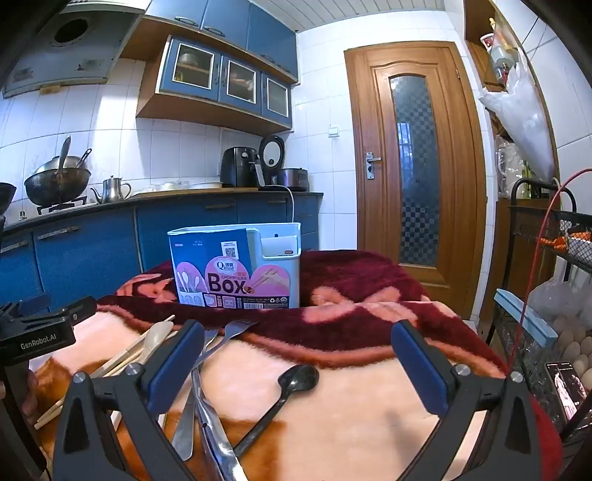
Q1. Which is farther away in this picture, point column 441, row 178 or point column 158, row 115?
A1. point column 441, row 178

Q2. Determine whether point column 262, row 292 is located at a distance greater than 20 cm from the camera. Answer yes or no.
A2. yes

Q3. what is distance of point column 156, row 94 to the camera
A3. 69.9 cm

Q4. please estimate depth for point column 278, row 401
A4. 13.8 cm

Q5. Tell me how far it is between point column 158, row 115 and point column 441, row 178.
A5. 171.1 cm

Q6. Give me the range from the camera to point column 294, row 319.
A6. 26.2 cm

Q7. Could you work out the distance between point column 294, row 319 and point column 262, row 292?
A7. 5.8 cm

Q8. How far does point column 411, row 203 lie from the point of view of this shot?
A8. 125.4 cm

